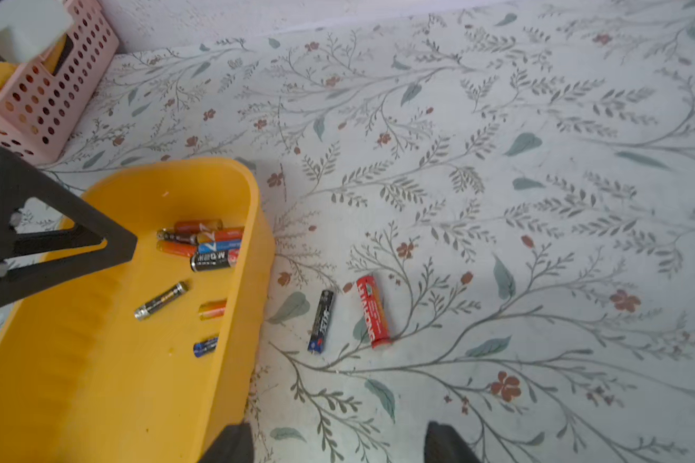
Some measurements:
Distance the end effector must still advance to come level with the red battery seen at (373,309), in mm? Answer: Approx. 134 millimetres.
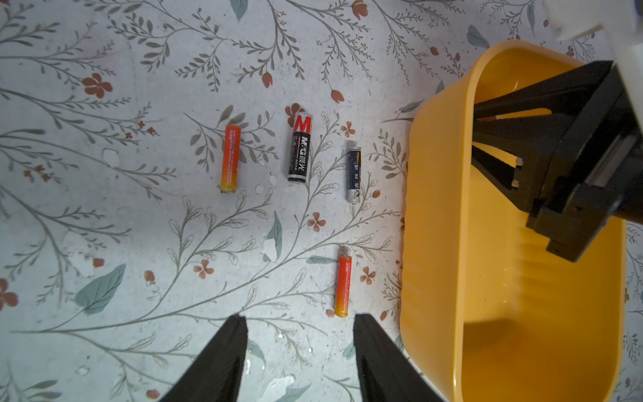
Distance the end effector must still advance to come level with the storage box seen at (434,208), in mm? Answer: Approx. 72 millimetres.
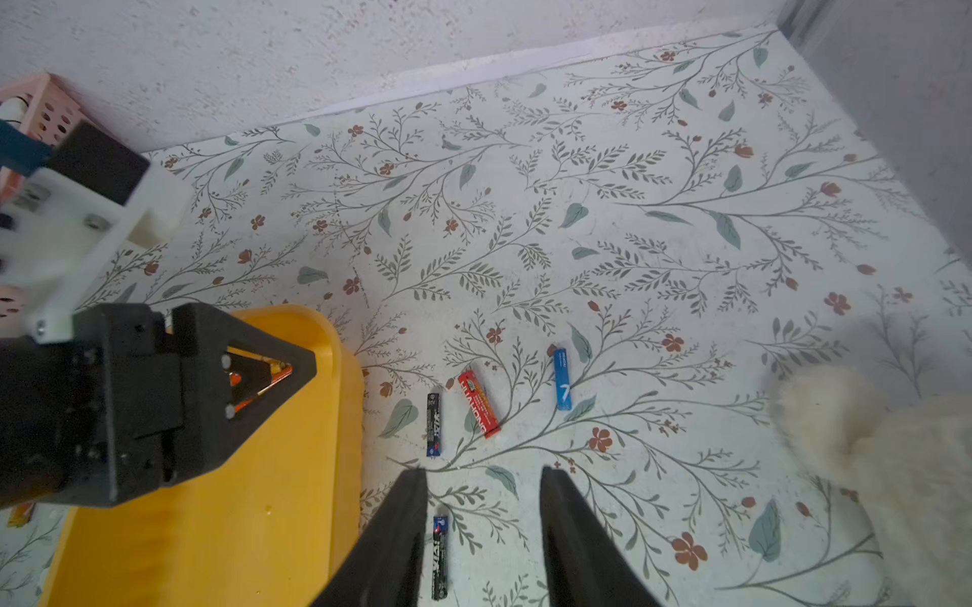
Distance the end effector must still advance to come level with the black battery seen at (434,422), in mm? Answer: Approx. 125 millimetres.
